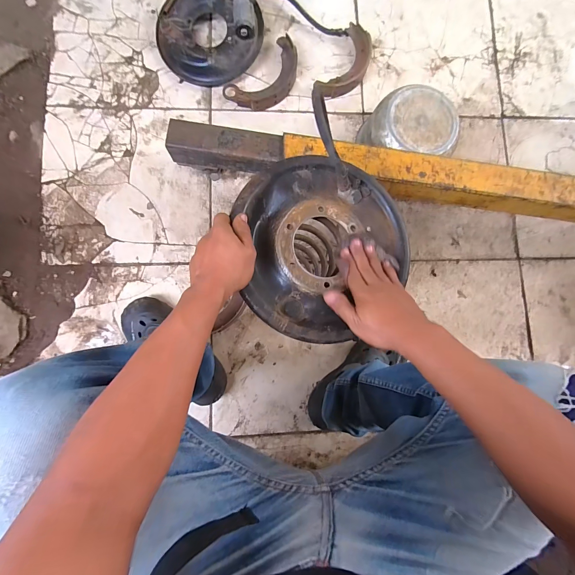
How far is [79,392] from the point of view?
0.860 ft

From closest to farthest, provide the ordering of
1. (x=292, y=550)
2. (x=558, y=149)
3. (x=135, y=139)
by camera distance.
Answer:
(x=292, y=550) < (x=135, y=139) < (x=558, y=149)

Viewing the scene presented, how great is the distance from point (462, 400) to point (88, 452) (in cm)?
31.4

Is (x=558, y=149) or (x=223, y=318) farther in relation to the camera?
(x=558, y=149)

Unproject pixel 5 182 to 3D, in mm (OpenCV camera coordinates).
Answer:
(-675, -252, 705)

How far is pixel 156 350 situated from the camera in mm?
263

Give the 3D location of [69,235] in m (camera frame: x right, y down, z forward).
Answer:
(-0.521, -0.125, 0.705)

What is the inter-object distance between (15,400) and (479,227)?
3.079 ft

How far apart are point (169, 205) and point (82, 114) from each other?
0.313 metres

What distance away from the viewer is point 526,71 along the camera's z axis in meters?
0.819

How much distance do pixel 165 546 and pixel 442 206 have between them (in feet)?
2.814

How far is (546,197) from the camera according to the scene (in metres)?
0.612

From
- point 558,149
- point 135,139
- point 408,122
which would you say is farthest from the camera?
point 558,149

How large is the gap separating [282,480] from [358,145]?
1.938 ft

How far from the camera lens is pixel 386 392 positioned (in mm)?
495

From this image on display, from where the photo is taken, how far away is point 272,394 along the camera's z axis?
0.694 metres

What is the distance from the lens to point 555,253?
788 mm

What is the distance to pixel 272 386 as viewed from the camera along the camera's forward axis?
696 millimetres

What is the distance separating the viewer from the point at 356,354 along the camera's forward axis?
681 millimetres

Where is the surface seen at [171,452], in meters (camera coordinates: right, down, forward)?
(-0.098, 0.140, 0.250)

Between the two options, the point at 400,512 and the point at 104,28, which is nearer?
the point at 400,512

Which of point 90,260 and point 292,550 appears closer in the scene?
point 292,550

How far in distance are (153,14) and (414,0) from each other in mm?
701
